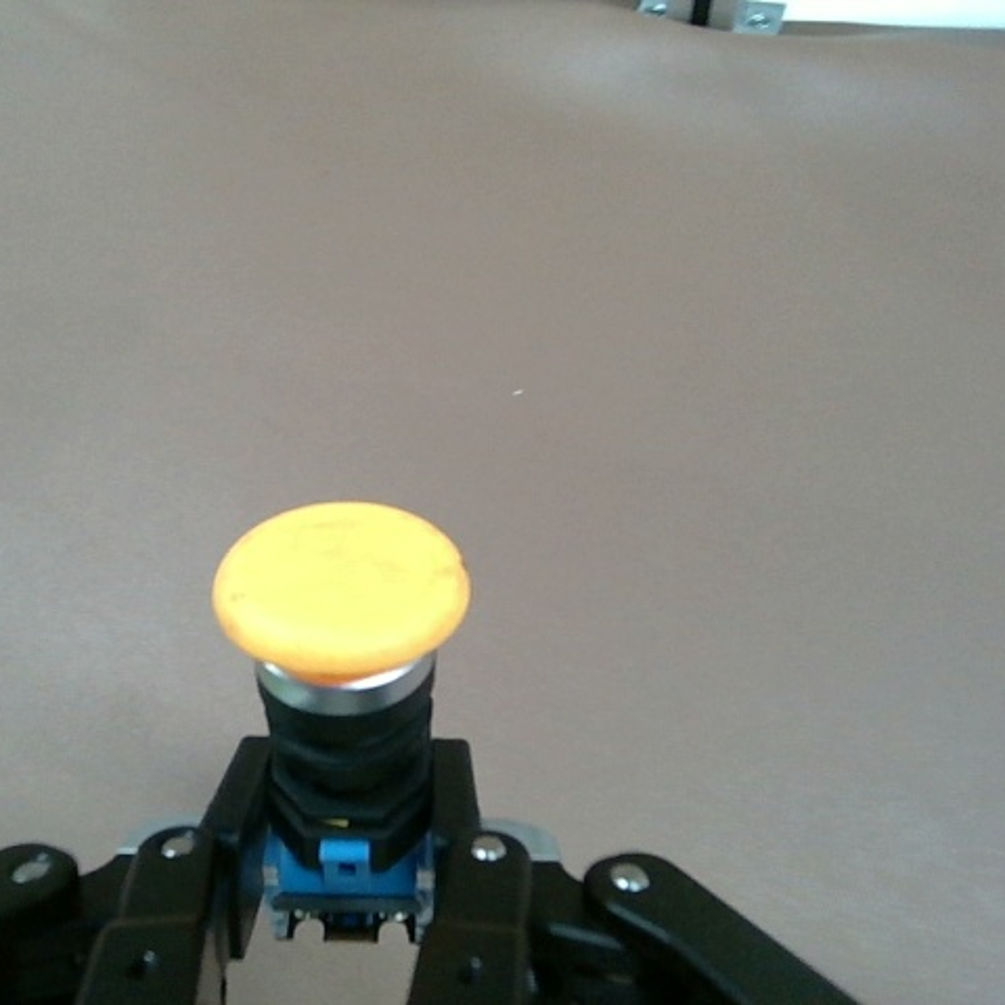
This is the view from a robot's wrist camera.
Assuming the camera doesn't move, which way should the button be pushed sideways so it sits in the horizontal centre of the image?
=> right
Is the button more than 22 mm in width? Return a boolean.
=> true
